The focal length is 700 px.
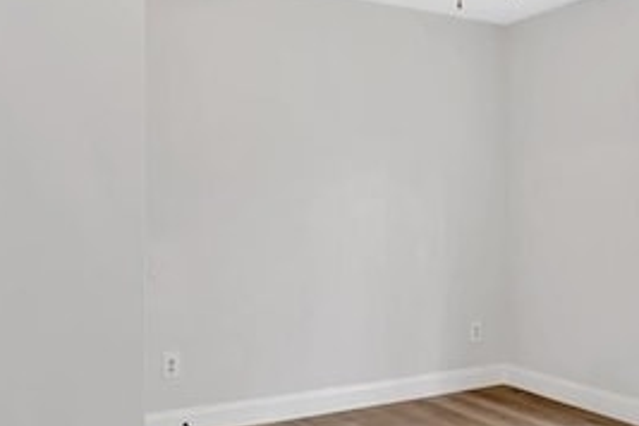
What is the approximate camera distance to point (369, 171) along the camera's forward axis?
4.40 m

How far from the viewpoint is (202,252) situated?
3914mm

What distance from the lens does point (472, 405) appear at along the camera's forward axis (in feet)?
14.0

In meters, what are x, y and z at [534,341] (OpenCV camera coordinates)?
(1.45, 0.86, 4.60)

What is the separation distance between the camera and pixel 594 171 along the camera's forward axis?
4.18 metres

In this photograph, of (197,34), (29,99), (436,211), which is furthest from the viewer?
(436,211)

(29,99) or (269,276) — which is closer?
(29,99)

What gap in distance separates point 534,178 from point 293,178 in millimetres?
1653

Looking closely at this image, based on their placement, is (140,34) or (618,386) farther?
(618,386)

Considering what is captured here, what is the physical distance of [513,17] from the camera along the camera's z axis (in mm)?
4702

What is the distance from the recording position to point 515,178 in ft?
15.7

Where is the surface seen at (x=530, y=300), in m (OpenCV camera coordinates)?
(1.43, 0.59, 4.65)

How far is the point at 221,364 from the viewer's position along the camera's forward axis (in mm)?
3931

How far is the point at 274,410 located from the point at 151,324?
879 mm

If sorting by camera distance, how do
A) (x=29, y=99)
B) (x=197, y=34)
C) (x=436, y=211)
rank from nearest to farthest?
(x=29, y=99) → (x=197, y=34) → (x=436, y=211)

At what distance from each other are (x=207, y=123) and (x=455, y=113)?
1727 mm

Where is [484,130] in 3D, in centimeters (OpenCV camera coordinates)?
(114, -56, 479)

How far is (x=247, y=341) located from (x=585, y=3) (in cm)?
286

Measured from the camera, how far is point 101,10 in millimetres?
2095

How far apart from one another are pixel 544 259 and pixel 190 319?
2.31 m

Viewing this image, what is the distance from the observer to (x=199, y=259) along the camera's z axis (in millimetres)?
3906

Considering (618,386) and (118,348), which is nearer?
(118,348)

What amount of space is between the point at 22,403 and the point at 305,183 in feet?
7.97
